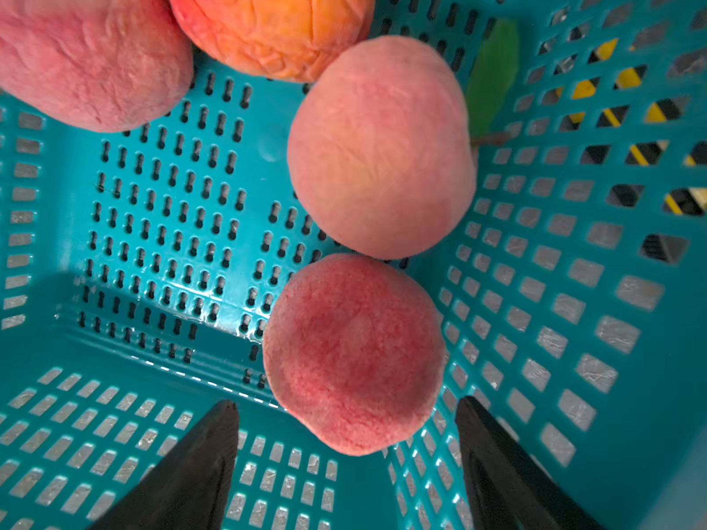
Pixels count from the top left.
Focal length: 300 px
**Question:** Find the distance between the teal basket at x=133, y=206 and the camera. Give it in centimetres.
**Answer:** Approx. 15.4 centimetres

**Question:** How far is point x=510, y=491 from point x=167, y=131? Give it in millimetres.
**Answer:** Approx. 185 millimetres

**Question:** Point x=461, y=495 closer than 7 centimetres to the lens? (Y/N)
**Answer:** N

